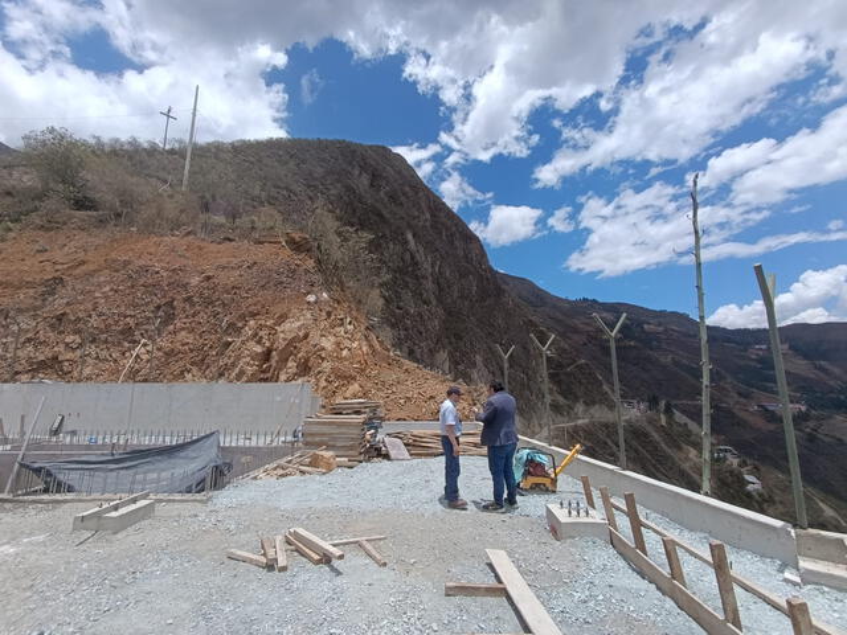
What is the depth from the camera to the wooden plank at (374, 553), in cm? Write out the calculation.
Opposite edges: (360, 540), (385, 566)
Actual size across the line of sight ~ 37.2 cm
Apparent size = sqrt((385 - 360)**2 + (566 - 540)**2) = 36 px
Focal length ~ 480 px
Depth = focal length * actual size / apparent size = 480 * 37.2 / 36 = 496.0 cm
